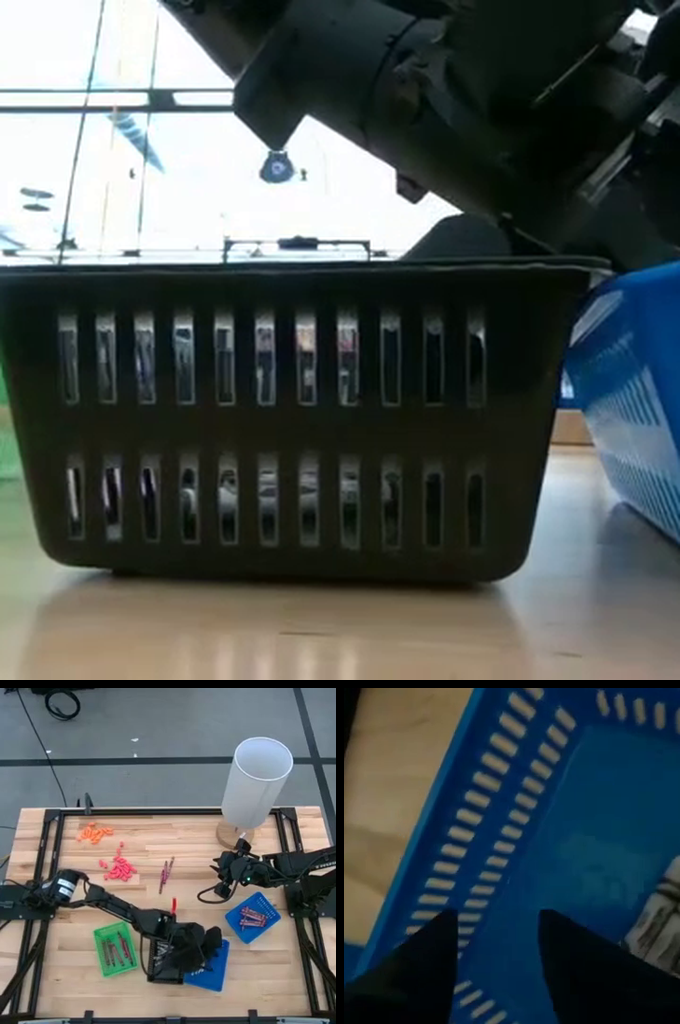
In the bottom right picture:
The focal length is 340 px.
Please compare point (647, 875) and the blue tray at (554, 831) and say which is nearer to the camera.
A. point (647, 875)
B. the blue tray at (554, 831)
A. point (647, 875)
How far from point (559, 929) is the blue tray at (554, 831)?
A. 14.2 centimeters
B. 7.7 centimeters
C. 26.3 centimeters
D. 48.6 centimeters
B. 7.7 centimeters
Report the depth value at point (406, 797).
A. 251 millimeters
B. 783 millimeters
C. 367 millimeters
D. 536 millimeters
A. 251 millimeters
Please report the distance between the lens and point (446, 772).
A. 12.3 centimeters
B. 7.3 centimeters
A. 12.3 centimeters
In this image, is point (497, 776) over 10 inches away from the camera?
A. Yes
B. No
B. No
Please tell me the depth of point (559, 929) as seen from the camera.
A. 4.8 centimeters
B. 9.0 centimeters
B. 9.0 centimeters
